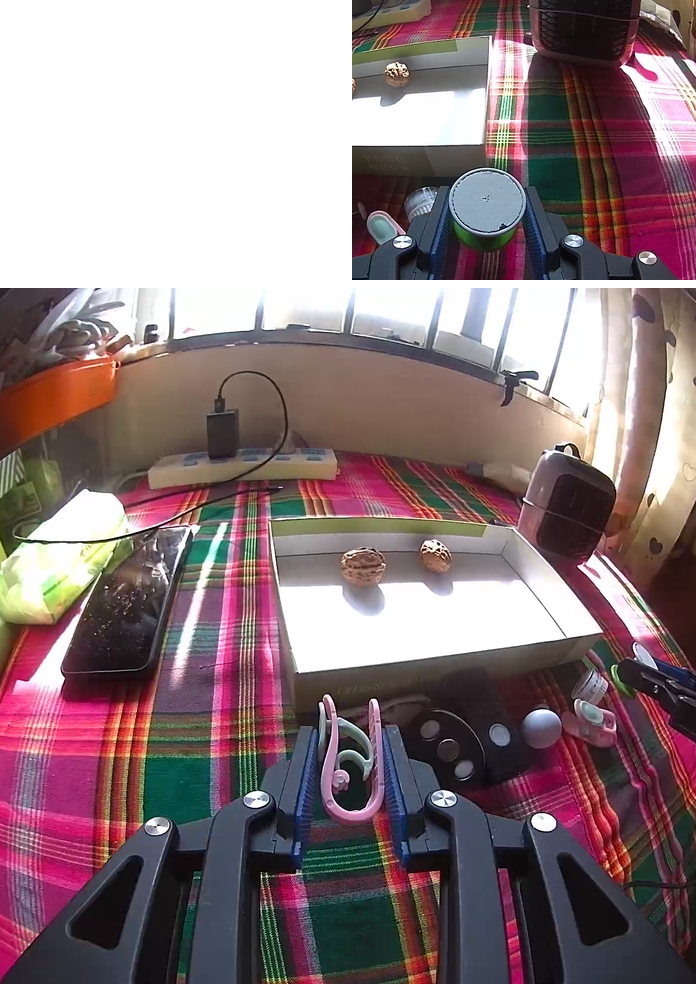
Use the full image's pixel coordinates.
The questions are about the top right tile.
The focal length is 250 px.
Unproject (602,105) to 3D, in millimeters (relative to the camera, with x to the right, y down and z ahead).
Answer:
(75, -32, 228)

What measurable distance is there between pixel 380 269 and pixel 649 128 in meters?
0.223

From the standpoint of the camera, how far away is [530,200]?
10.7 centimetres

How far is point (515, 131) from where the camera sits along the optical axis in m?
0.205

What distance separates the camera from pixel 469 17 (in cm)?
38.2

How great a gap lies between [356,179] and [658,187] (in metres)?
0.234

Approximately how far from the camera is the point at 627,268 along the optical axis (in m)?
0.071

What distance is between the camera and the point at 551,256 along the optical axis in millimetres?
74

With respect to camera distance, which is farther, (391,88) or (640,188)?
(391,88)

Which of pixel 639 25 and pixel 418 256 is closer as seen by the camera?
pixel 418 256

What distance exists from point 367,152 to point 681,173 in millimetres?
238

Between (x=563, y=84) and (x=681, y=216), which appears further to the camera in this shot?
(x=563, y=84)

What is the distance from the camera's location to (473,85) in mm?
241

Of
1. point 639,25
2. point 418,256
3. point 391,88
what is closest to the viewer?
point 418,256

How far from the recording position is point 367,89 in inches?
9.50

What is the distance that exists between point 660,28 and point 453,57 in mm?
325

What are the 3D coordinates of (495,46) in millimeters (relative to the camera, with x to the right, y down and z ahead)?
(-34, -120, 302)

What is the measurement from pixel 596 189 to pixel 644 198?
38mm

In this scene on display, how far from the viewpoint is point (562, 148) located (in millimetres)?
192

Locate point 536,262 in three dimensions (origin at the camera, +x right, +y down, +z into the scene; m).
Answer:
(0.006, 0.043, 0.082)

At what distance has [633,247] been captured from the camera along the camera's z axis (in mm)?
139

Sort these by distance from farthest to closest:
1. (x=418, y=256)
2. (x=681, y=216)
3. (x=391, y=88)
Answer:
(x=391, y=88) → (x=681, y=216) → (x=418, y=256)

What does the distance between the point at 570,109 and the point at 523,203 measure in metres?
0.134
